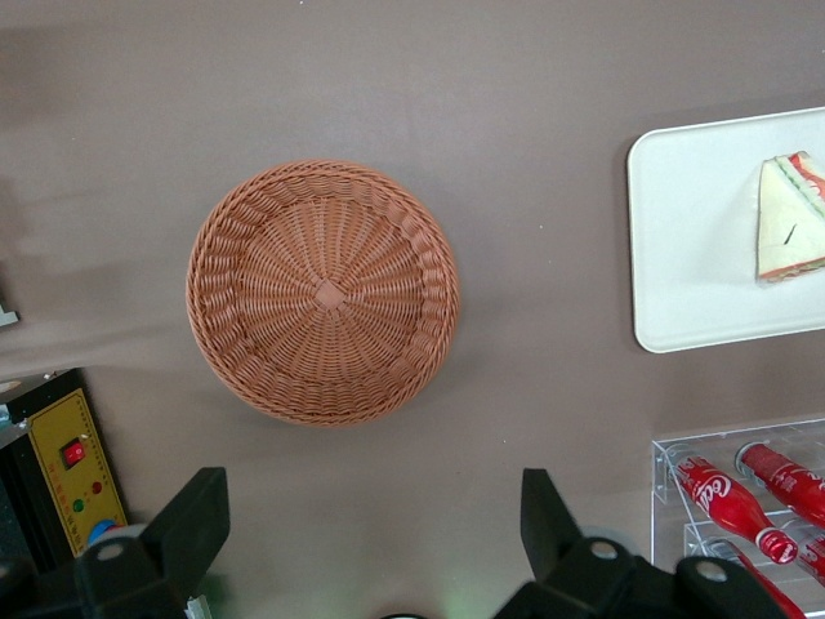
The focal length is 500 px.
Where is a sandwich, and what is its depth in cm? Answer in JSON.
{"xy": [789, 219], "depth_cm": 55.3}
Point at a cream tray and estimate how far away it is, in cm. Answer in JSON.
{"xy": [683, 246], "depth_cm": 60.1}
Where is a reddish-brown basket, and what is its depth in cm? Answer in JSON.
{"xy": [324, 292], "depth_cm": 58.1}
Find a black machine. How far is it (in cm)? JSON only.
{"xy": [58, 451], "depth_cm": 53.5}
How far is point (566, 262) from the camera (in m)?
0.600
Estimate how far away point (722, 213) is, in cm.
59.4
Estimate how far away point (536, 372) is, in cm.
62.8
